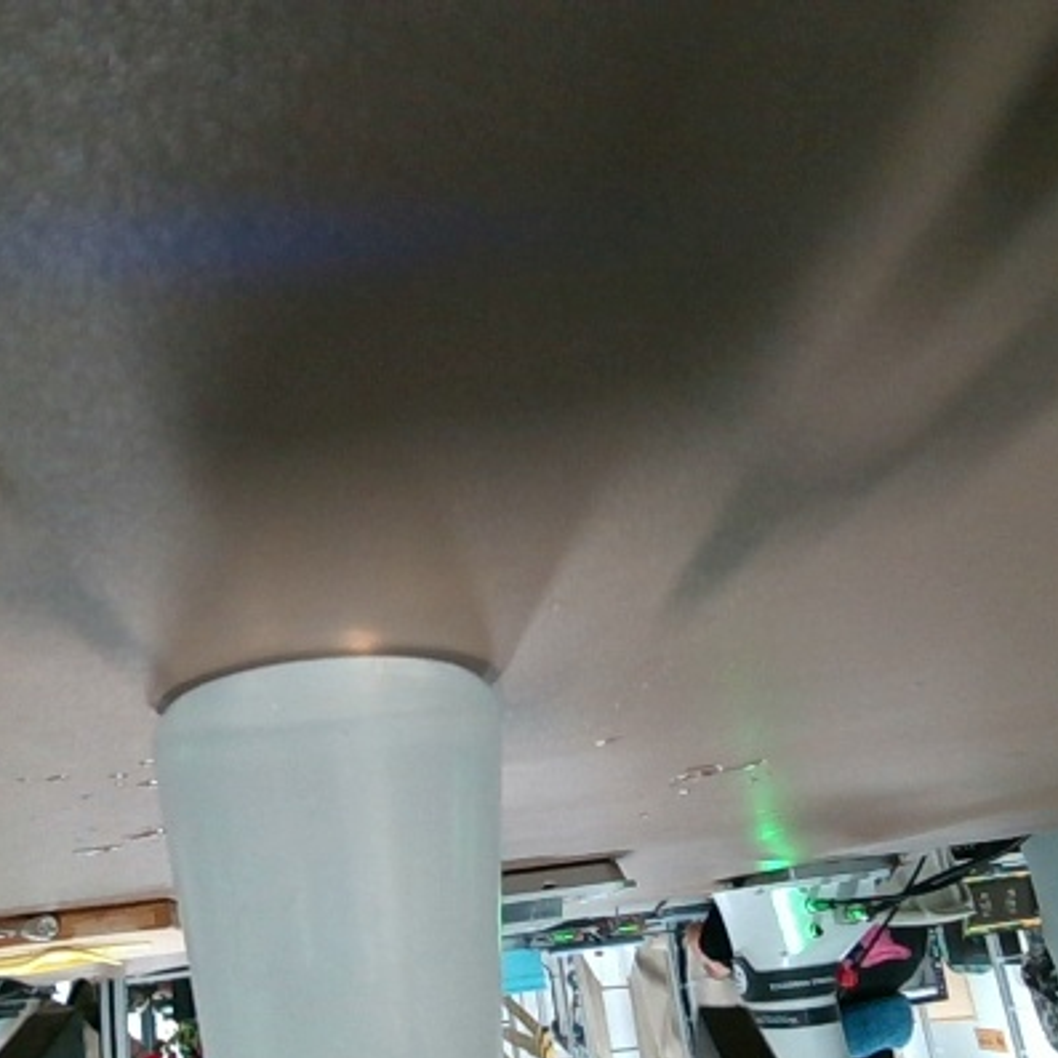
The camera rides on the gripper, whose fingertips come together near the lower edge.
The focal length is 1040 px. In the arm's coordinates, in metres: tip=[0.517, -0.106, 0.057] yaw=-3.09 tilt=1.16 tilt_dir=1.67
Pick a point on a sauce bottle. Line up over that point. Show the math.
Sauce bottle: pixel (337, 934)
Where the gripper would land: (359, 641)
Gap right in the picture ≈ -0.010 m
Gap up in the picture ≈ -0.013 m
Picture right, in the arm's axes = (cos(yaw), sin(yaw)) = (cos(-3.09), sin(-3.09)) = (-0.999, -0.052)
Picture up, in the arm's axes = (-sin(yaw), cos(yaw)) = (0.052, -0.999)
Move = gap right * picture right + gap up * picture up = -0.010 * (-0.999, -0.052) + (-0.013) * (0.052, -0.999) = (0.009, 0.014) m
Goal = tip + move = (0.517, -0.106) + (0.009, 0.014) = (0.526, -0.092) m
Distance to move = sqrt(0.009^2 + 0.014^2) = 0.017 m
Already lined up (within 0.02 m)? 0.017 < 0.02, so yes
